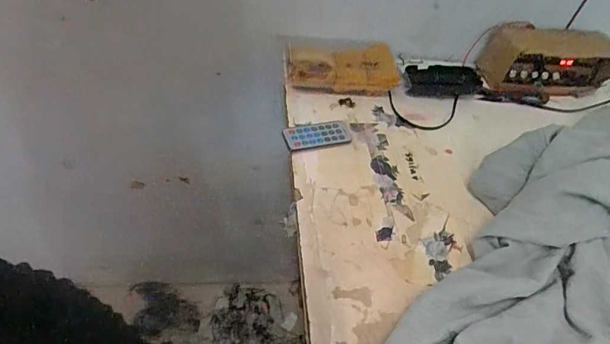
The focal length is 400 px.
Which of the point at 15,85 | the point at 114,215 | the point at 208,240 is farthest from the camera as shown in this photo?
the point at 208,240

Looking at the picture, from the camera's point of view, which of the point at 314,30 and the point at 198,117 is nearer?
the point at 314,30

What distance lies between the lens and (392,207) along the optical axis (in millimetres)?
445

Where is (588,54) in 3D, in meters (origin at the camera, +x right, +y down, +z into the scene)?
(0.398, -0.165, 0.568)

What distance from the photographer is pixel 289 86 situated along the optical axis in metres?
0.544

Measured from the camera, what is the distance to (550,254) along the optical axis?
0.384m

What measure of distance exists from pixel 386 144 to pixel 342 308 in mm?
224

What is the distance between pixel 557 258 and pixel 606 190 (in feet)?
0.257

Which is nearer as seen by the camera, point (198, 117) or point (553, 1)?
point (553, 1)

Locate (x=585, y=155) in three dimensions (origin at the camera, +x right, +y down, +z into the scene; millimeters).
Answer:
(275, -16, 396)

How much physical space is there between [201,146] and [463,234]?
0.525m

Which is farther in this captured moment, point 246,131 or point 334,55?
point 246,131

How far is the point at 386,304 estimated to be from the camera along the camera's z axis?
37.1cm

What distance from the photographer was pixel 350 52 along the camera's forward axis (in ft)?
1.880

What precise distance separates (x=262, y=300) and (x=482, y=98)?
80.8 cm

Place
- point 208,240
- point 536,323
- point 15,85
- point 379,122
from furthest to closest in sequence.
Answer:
point 208,240, point 15,85, point 379,122, point 536,323

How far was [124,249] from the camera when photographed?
100.5cm

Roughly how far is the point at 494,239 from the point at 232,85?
0.476 metres

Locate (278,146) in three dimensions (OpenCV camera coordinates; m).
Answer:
(-0.051, -0.051, 0.797)

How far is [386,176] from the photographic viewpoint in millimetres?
475

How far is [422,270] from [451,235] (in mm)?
59

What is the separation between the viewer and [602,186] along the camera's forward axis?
1.248ft

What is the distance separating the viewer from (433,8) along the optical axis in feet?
1.900
